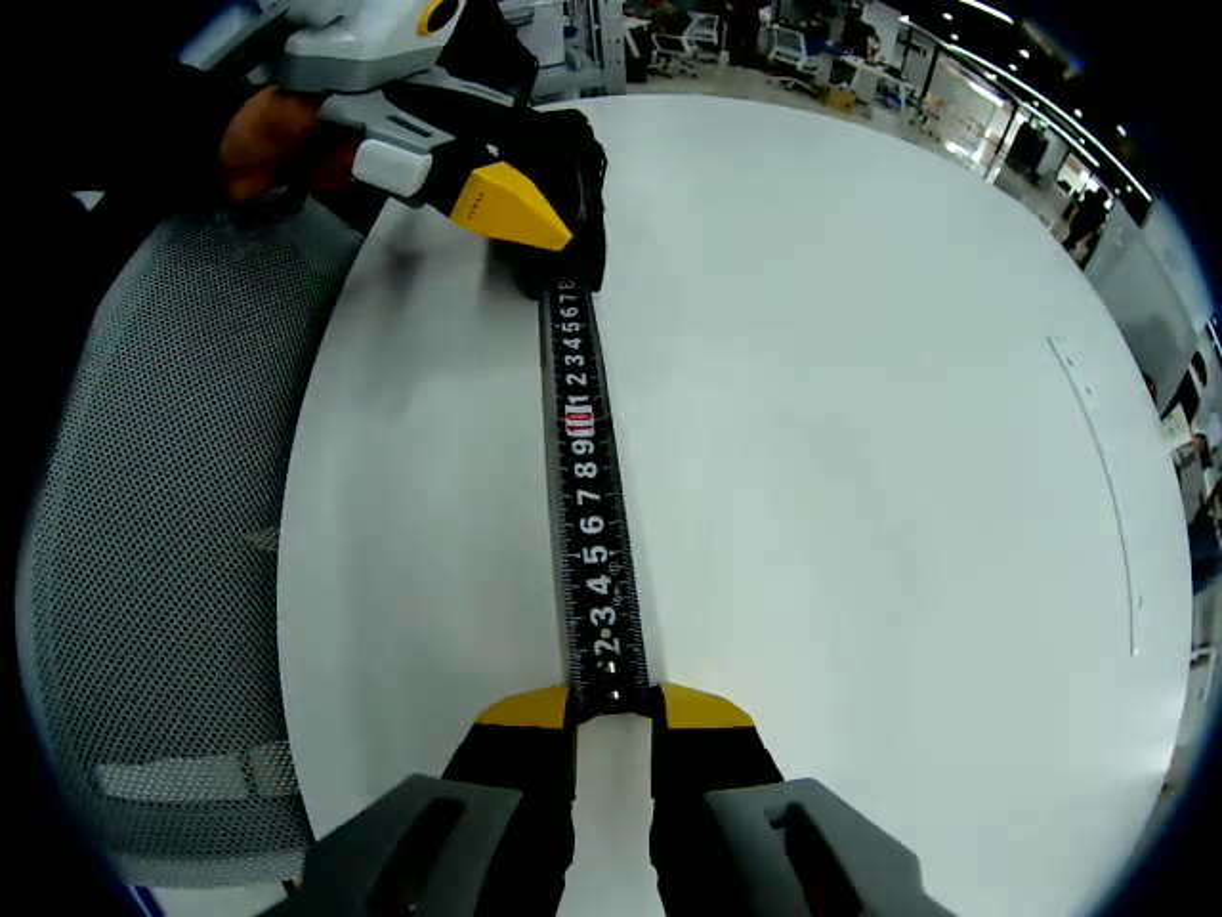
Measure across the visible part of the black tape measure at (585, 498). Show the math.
Actual span ≈ 2.2 cm
Edge pixels: (553, 503), (621, 494)
Span in pixels = √((621 - 553)² + (503 - 494)²) = 69 px
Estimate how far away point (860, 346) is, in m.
0.172
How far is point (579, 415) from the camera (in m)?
0.139
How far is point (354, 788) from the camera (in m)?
0.112
